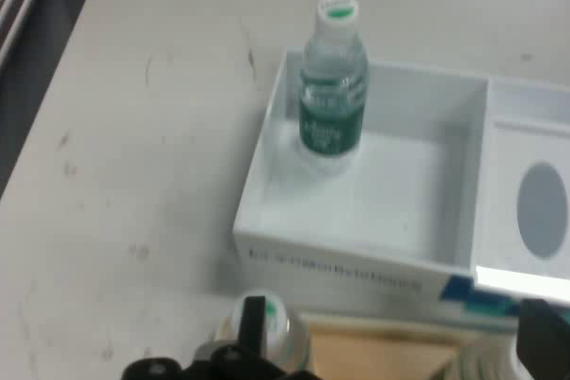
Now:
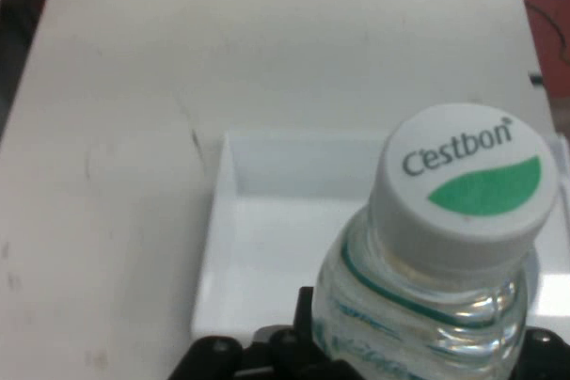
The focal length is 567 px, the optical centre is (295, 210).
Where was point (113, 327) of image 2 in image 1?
[158, 222]
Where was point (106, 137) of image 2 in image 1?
[167, 50]
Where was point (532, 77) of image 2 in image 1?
out of view
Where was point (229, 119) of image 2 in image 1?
[286, 47]
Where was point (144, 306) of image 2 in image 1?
[188, 207]
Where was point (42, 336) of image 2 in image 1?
[93, 221]
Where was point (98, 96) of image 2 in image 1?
[163, 10]
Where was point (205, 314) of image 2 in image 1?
[249, 214]
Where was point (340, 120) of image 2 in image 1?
[393, 61]
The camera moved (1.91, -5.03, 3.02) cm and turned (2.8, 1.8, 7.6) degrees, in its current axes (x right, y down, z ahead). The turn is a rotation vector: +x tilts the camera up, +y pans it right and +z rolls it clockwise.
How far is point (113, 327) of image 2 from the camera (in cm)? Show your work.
Match in image 1: (158, 222)
Lens distortion: small
Without the rotation = (158, 222) rotated by (-2.8, -1.8, -7.6) degrees = (143, 269)
Shift in y = 269 - 327 = -58 px
Pixels from centre = 269 - 210 = 59 px
Depth = (focal length * move down - pixels from centre * move ahead) / shift = (567 * (-5.03) - 59 * 3.02) / (-58) = (-2852.01 - 178.18) / (-58) = -3030.19 / (-58) = 52.2 cm
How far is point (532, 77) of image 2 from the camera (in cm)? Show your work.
Match in image 1: out of view, so can't triangulate
Estimated depth ~ 63.1 cm
